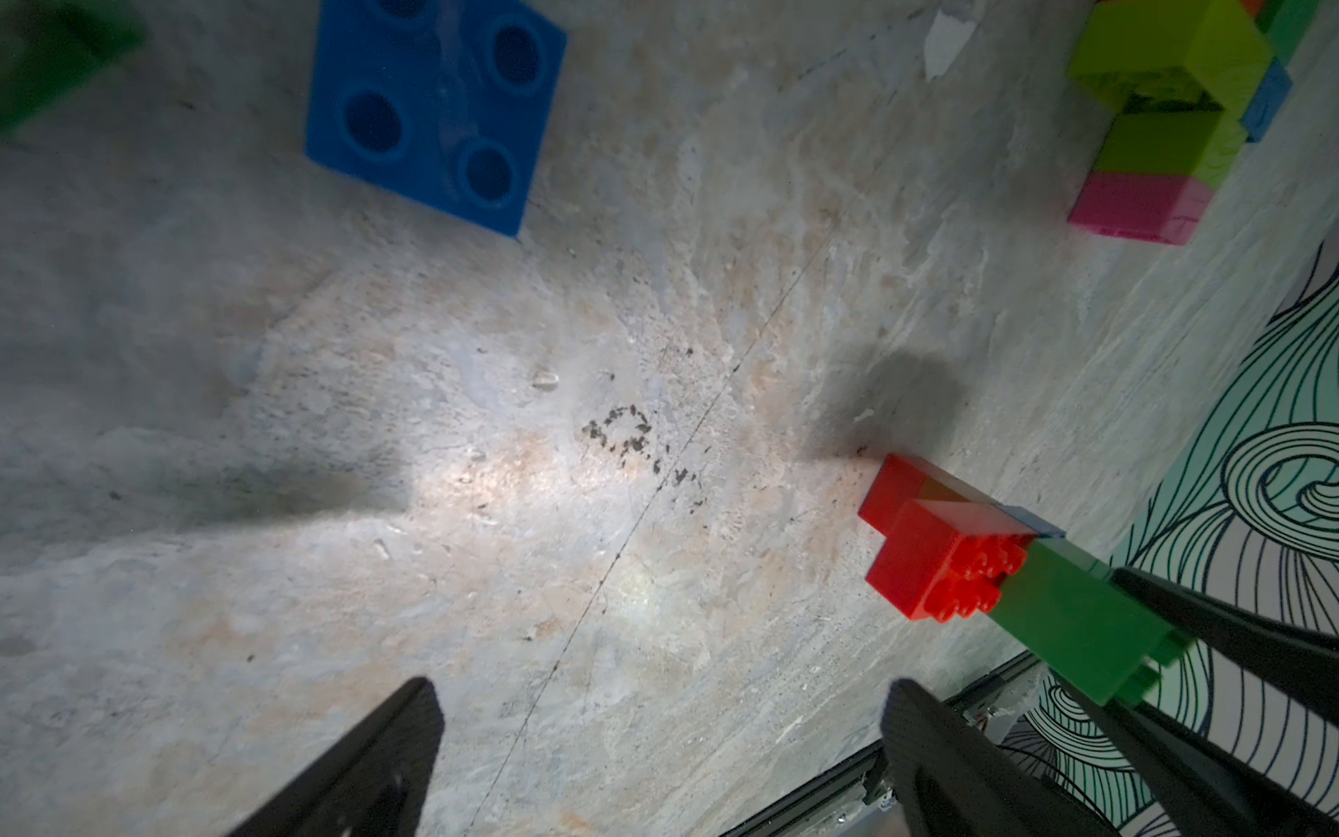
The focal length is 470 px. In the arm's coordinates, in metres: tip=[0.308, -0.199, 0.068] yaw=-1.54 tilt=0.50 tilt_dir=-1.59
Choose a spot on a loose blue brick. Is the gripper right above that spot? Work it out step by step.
Loose blue brick: at (435, 108)
Going straight down, the gripper lands at: (568, 520)
Gap right in the image ≈ -0.018 m
Gap up in the image ≈ 0.096 m
Image right, in the arm's axes = (cos(yaw), sin(yaw)) = (cos(-1.54), sin(-1.54)) = (0.031, -1.000)
Image up, in the arm's axes = (-sin(yaw), cos(yaw)) = (1.000, 0.031)
Move = gap right × image right + gap up × image up = -0.018 × (0.031, -1.000) + 0.096 × (1.000, 0.031) = (0.095, 0.021) m
Goal = tip + move = (0.308, -0.199) + (0.095, 0.021) = (0.403, -0.178) m
Length of the move = √(0.095² + 0.021²) = 0.097 m
Lined up (within 0.02 m)? 0.097 ≥ 0.02, so no
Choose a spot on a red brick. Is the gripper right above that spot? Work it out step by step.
Red brick: at (934, 559)
Going straight down, the gripper lands at: (568, 520)
Gap right in the image ≈ 0.107 m
Gap up in the image ≈ -0.020 m
Image right, in the arm's axes = (cos(yaw), sin(yaw)) = (cos(-1.54), sin(-1.54)) = (0.031, -1.000)
Image up, in the arm's axes = (-sin(yaw), cos(yaw)) = (1.000, 0.031)
Move = gap right × image right + gap up × image up = 0.107 × (0.031, -1.000) + (-0.020) × (1.000, 0.031) = (-0.017, -0.108) m
Goal = tip + move = (0.308, -0.199) + (-0.017, -0.108) = (0.291, -0.307) m
Length of the move = √((-0.017)² + (-0.108)²) = 0.109 m
Lined up (within 0.02 m)? 0.109 ≥ 0.02, so no
